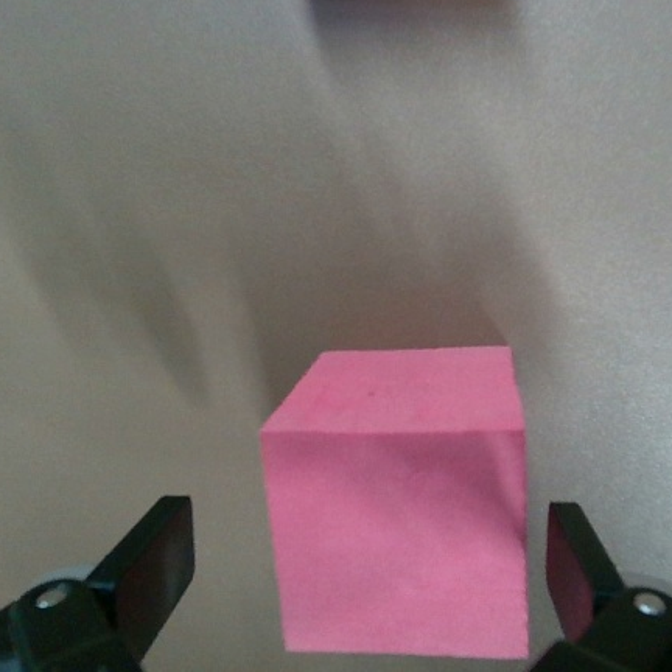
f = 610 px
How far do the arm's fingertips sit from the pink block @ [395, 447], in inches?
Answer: 1.8 in
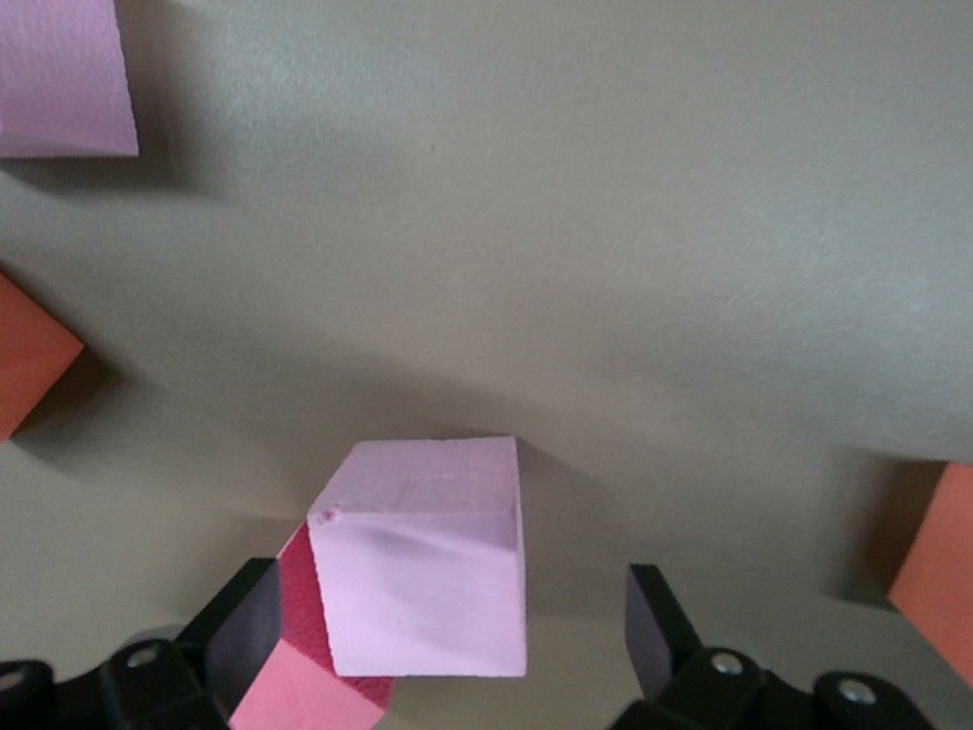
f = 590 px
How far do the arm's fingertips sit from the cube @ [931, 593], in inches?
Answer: 7.2 in
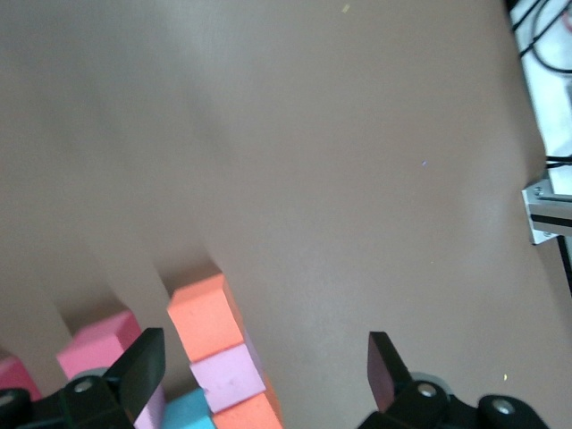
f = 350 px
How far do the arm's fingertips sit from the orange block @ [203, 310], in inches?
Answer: 8.0 in
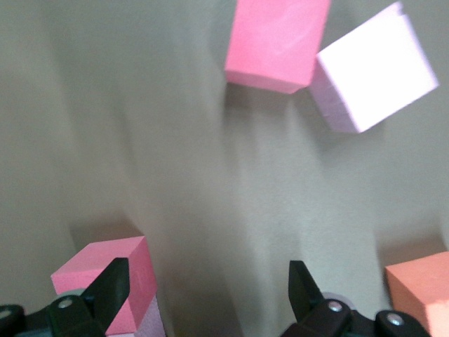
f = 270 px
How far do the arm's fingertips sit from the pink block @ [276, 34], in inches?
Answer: 6.3 in
